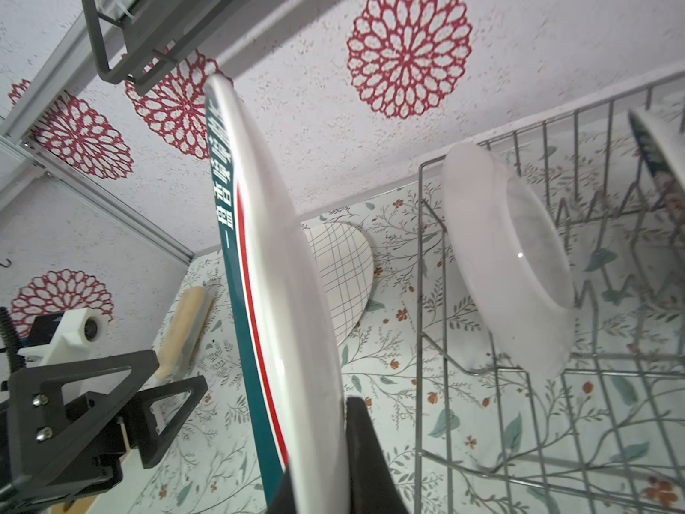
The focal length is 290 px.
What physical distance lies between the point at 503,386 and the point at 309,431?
1.029 ft

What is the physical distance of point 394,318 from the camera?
0.40 metres

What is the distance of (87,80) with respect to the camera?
480 mm

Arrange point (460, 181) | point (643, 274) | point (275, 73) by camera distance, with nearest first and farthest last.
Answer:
1. point (460, 181)
2. point (643, 274)
3. point (275, 73)

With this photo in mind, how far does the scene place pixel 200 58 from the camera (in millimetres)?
438

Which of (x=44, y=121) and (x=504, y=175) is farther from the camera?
(x=44, y=121)

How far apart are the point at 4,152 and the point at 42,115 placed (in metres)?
0.14

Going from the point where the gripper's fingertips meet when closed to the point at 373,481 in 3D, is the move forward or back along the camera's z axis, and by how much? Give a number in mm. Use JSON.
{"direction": "back", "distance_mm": 34}

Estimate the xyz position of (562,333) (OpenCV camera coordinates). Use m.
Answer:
(0.170, 0.055, 0.227)

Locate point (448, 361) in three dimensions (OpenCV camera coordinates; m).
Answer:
(0.125, 0.115, 0.343)

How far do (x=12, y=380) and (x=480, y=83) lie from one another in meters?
0.57

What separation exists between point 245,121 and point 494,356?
0.34m

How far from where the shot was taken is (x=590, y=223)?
331mm

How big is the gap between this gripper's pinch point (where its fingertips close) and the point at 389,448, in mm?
277

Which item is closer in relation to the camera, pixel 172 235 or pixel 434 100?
pixel 434 100

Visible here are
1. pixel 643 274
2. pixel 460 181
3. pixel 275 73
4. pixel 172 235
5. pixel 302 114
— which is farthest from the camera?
pixel 172 235

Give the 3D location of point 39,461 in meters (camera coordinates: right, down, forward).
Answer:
(-0.177, 0.111, 0.166)

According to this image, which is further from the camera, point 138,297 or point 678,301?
point 138,297

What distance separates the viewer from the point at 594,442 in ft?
0.82

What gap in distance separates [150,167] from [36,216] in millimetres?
253

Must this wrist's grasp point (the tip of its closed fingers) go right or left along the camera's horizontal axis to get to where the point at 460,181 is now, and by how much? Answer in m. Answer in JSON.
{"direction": "right", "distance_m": 0.091}

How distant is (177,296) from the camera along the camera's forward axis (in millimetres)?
746

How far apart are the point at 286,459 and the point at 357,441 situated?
18mm

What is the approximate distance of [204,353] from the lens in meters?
0.56

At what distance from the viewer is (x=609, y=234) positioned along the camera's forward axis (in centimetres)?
31.5

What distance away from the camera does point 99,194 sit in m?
0.69

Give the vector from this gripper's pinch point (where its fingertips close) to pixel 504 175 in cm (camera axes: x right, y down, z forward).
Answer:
(13.6, -11.3, 14.5)
